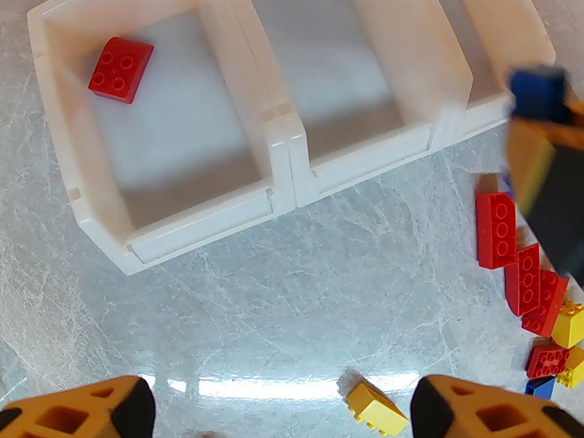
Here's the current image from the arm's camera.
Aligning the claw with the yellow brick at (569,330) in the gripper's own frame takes 32.2 cm right and 17.4 cm down.
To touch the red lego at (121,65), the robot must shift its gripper 9.2 cm left, 5.4 cm up and 20.4 cm forward.
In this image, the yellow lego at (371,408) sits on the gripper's right.
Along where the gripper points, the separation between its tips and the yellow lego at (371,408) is 9.5 cm.
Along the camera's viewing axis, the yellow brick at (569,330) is 29.5 cm out.
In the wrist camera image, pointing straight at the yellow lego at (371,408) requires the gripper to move down.
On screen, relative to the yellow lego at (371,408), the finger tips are higher.
